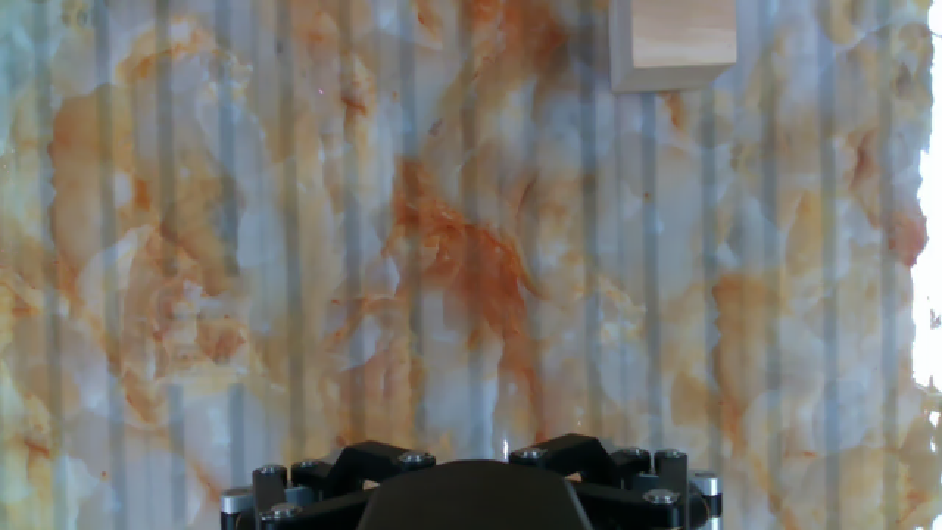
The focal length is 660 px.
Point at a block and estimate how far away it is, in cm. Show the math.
Location: (671, 36)
Opposite edges: (611, 46), (736, 46)
Size in pixels = 736 − 611 = 125 px
Real size ≈ 7.5 cm
Depth = focal length × real size / size in pixels = 660 × 7.5 / 125 = 39.6 cm
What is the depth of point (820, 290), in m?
0.451
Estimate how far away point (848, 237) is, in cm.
45.0
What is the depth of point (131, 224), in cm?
44.1
